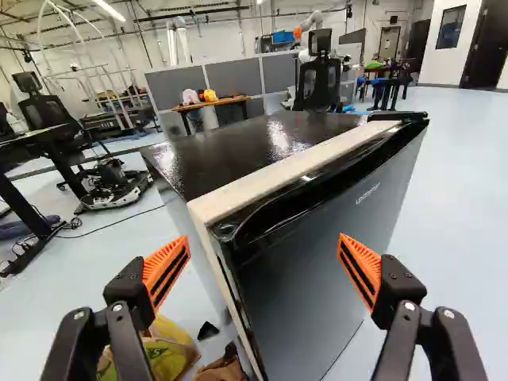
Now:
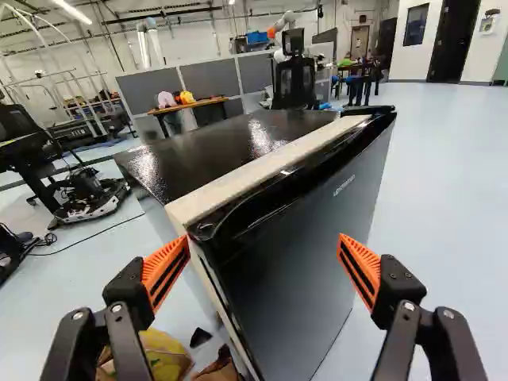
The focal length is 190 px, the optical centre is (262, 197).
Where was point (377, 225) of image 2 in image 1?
[396, 235]
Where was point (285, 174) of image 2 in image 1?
[306, 179]
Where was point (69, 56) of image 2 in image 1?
[102, 52]
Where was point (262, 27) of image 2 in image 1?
[288, 27]
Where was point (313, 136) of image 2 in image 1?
[337, 141]
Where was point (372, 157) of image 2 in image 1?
[400, 164]
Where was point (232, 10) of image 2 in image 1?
[260, 10]
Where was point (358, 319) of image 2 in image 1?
[369, 328]
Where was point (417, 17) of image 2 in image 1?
[452, 19]
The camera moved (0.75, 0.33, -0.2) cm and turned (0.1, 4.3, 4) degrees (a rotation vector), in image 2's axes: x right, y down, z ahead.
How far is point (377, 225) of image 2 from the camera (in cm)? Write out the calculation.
In image 1: (396, 235)
Lens distortion: small
With the camera's turn undone = (396, 235) rotated by (-0.1, -4.3, -4) degrees = (378, 225)
Shift in x = 378 − 377 = 1 px, too small to triangulate
Estimated depth ≈ 119.4 cm
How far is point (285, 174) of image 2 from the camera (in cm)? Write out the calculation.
In image 1: (306, 179)
Lens distortion: small
With the camera's turn undone = (306, 179) rotated by (-0.1, -4.3, -4) degrees = (290, 177)
Shift in x = 290 − 285 = 5 px, too small to triangulate
Estimated depth ≈ 22.0 cm
